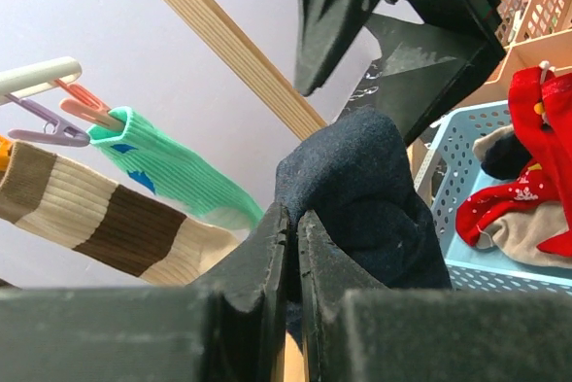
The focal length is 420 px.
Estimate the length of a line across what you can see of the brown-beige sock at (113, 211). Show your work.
Physical size ≈ 6.2 cm
Opposite edges: (93, 258), (124, 186)
Size in pixels = √((124 − 93)² + (258 − 186)²) = 78 px
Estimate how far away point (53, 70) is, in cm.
36.0
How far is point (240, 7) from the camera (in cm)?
81.4
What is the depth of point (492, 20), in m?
0.20
